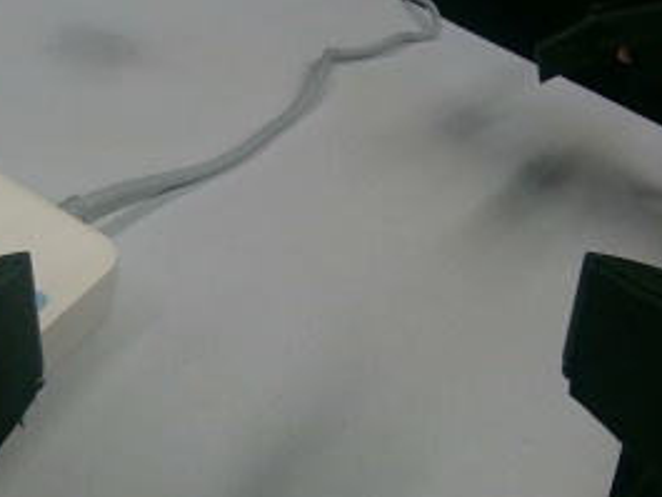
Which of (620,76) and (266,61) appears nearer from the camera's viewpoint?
(266,61)

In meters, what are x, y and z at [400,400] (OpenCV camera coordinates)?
(0.026, 0.058, 0.214)

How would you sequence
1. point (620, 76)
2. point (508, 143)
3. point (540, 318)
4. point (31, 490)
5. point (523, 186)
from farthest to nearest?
point (620, 76)
point (508, 143)
point (523, 186)
point (540, 318)
point (31, 490)

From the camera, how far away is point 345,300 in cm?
24.1

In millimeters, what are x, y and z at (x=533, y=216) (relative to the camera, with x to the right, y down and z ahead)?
(121, -20, 349)

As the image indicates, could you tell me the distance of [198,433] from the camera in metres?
0.174

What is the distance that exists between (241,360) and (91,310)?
0.189ft

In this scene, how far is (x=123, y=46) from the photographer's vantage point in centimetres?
33.0

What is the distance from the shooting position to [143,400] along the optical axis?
175 mm

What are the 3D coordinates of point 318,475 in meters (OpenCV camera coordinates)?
(-0.005, 0.074, 0.180)

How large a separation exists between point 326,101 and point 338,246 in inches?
5.54

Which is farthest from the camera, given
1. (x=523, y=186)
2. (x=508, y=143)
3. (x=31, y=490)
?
(x=508, y=143)

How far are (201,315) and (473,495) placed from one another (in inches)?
4.54

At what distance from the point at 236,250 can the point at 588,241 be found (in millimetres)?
223

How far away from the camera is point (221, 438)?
0.578ft

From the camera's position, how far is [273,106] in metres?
0.339

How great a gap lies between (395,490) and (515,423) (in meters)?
0.066

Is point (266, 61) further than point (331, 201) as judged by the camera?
Yes

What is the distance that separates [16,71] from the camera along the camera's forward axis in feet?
0.903

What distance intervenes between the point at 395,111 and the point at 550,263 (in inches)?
5.80

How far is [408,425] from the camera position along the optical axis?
208mm

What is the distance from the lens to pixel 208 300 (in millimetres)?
214

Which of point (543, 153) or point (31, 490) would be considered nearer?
point (31, 490)
